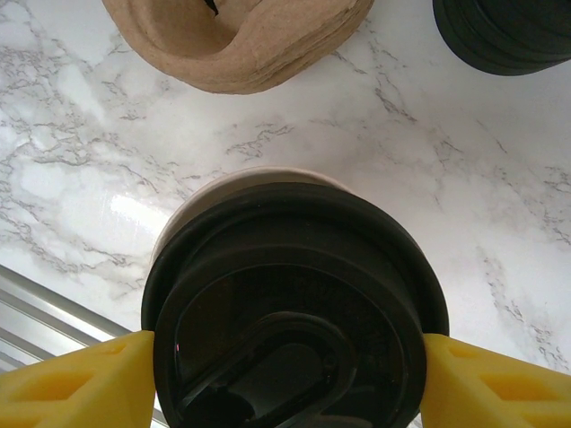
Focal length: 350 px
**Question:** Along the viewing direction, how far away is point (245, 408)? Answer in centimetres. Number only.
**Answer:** 9.0

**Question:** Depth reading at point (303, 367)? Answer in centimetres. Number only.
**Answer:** 8.6

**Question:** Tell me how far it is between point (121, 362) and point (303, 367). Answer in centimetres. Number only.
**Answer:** 4.1

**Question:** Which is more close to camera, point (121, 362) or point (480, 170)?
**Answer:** point (121, 362)

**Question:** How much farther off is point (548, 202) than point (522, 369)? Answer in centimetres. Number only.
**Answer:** 13.1

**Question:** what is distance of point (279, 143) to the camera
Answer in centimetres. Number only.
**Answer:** 21.4

